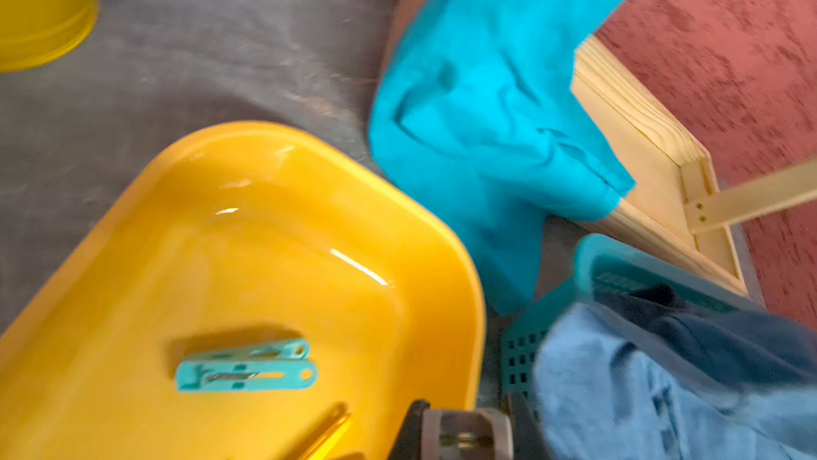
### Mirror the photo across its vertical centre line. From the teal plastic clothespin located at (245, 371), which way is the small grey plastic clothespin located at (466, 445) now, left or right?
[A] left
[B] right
A

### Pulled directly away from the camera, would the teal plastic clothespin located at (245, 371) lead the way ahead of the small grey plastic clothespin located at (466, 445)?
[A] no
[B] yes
B

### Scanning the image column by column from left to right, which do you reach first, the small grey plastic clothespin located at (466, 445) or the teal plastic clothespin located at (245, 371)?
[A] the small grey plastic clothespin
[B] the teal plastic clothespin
B

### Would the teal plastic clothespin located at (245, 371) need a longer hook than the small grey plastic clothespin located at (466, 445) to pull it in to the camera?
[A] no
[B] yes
B

